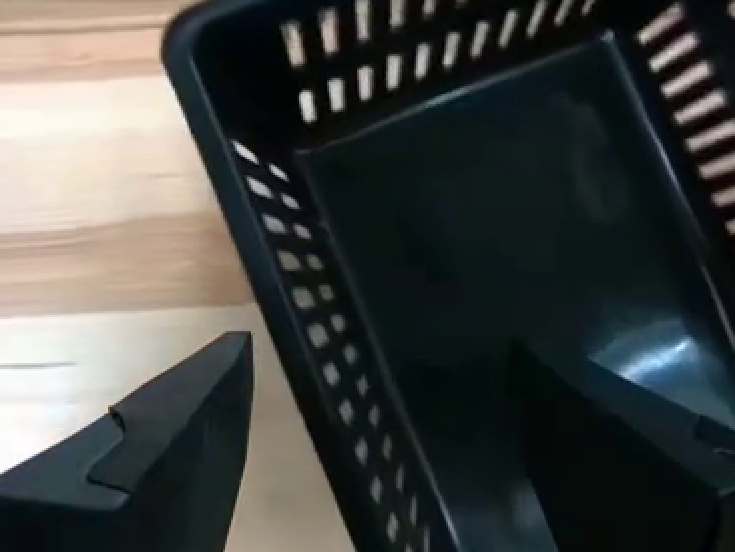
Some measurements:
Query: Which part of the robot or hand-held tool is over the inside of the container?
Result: The right gripper finger
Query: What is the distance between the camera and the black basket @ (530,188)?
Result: The black basket @ (530,188) sits about 16.0 cm away.
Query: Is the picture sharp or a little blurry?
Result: The picture is a little blurry and soft.
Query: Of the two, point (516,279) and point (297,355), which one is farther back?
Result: My answer is point (516,279).
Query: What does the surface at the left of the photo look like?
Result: It looks like light brown wood with visible grain.
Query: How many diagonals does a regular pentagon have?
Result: A regular pentagon has five diagonals.
